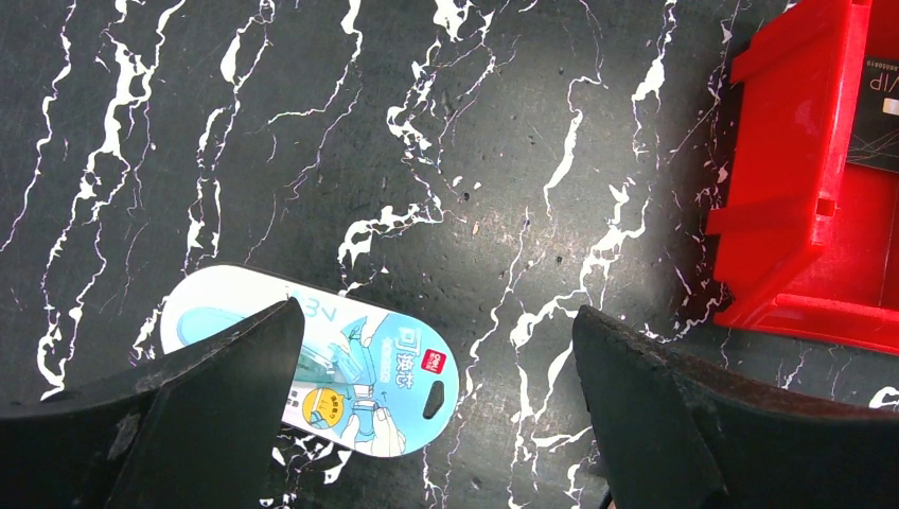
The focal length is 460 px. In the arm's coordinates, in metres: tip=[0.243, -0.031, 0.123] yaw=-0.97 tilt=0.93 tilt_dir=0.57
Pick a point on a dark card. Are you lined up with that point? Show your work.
Dark card: pixel (875, 129)
Spot straight below the gripper: (429, 300)
Error right in the image: about 0.252 m
Error up in the image: about 0.097 m
Image right, in the arm's axes = (cos(yaw), sin(yaw)) = (cos(-0.97), sin(-0.97)) = (0.565, -0.825)
Image up, in the arm's axes = (-sin(yaw), cos(yaw)) = (0.825, 0.565)
Move = error right * image right + error up * image up = 0.252 * (0.565, -0.825) + 0.097 * (0.825, 0.565) = (0.222, -0.153) m
Target = tip + move = (0.243, -0.031) + (0.222, -0.153) = (0.465, -0.184) m
Distance to move = sqrt(0.222^2 + (-0.153)^2) = 0.270 m
Lined up (within 0.02 m)? 0.270 >= 0.02, so no
